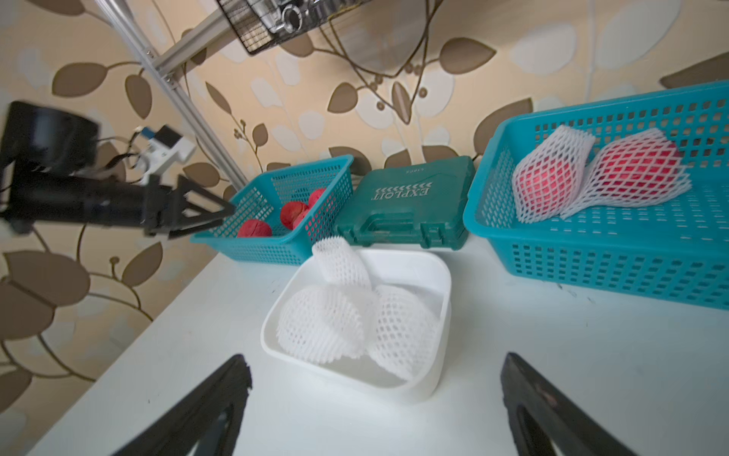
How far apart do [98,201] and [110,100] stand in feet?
1.444

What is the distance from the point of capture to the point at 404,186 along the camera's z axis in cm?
48.8

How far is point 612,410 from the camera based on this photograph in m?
0.213

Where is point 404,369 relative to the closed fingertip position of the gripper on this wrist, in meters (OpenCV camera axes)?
(0.034, 0.088, 0.164)

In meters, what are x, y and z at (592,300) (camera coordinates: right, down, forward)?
(0.243, 0.078, 0.278)

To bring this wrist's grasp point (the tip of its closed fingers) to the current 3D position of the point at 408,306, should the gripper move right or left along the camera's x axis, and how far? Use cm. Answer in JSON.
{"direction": "right", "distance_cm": 4.2}

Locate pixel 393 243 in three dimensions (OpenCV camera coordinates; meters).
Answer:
(0.043, 0.034, 0.459)

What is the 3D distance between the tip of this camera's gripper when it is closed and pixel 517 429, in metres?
0.053

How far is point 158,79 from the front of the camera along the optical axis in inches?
25.95

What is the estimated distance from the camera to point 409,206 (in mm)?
438

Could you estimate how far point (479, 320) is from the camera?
0.310 meters

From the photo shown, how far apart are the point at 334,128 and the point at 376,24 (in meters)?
0.214

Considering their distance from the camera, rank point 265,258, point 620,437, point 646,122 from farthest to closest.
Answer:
point 265,258 → point 646,122 → point 620,437

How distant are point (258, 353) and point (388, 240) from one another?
271mm

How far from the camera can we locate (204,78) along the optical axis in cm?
64.1

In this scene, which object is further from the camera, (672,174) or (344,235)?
(344,235)

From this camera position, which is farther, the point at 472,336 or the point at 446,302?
the point at 472,336

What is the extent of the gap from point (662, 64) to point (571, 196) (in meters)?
0.199

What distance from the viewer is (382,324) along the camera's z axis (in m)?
0.284

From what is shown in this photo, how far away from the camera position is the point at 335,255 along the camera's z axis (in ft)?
1.188

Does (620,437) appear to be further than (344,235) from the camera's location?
No

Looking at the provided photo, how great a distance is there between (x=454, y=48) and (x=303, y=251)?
15.97 inches

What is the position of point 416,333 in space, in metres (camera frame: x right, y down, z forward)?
(0.049, 0.108, 0.269)

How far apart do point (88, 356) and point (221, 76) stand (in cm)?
66.2

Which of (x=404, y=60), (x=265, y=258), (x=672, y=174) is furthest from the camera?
(x=265, y=258)

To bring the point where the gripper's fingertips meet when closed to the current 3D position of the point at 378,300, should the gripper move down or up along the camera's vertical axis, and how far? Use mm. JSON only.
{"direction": "down", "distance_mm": 38}

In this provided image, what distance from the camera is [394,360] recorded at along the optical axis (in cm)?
26.4
